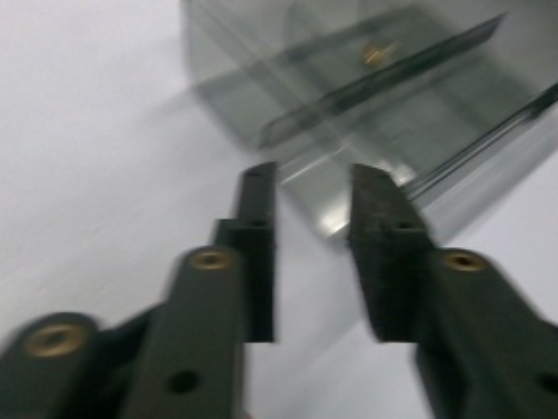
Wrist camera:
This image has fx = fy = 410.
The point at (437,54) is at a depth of 22.0 cm.
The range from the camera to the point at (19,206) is 15.7 cm.
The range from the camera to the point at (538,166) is 21.8 cm.
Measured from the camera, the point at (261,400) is 13.4 cm away.
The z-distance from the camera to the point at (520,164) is 21.6 cm.
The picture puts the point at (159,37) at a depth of 22.2 cm.
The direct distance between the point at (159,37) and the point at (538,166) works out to 21.5 cm.
